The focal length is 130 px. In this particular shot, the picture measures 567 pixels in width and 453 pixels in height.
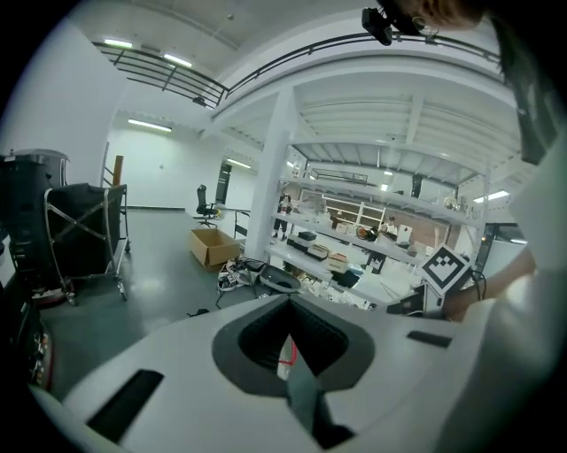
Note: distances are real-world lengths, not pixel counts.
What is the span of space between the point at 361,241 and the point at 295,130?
147.5cm

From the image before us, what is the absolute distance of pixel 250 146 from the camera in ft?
12.011

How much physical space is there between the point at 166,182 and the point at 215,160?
5.976ft

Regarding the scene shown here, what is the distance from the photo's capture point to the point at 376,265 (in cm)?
321.2

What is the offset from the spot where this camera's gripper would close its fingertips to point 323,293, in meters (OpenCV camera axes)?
(0.447, 0.747, 1.414)

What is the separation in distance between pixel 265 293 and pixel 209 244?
1.142 metres

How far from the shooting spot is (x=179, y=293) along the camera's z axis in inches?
34.86

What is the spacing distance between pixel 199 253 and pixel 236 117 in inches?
102.34

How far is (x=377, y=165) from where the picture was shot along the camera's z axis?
1.285 metres

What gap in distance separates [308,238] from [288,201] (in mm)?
531

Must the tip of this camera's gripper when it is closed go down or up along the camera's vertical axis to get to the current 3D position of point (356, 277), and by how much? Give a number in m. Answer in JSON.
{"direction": "down", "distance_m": 0.434}

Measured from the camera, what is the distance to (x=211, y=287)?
3.550 ft

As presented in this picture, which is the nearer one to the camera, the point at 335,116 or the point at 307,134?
the point at 335,116

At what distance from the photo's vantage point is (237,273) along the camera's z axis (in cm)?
122.7

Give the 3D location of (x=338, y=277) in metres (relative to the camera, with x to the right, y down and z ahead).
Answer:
(0.478, 0.450, 1.145)

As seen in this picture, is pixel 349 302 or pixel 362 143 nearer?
pixel 362 143

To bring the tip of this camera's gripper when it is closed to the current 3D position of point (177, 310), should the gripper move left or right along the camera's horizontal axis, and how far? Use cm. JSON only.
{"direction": "left", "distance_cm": 80.9}

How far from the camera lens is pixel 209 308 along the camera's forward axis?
85.9 centimetres

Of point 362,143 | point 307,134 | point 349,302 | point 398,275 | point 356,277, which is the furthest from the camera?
point 398,275

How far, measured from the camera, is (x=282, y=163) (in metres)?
1.447

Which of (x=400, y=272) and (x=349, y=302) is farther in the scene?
(x=400, y=272)

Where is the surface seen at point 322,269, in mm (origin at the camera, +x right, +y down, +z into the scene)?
(364, 412, 1292)

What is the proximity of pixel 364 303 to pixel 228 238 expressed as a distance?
193.3 cm

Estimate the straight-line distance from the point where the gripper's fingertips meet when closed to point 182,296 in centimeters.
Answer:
125.8

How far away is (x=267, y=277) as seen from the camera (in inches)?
55.26

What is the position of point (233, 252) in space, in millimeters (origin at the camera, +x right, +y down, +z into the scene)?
(-610, 275, 1454)

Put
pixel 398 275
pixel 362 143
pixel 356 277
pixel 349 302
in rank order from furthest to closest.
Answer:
1. pixel 398 275
2. pixel 349 302
3. pixel 356 277
4. pixel 362 143
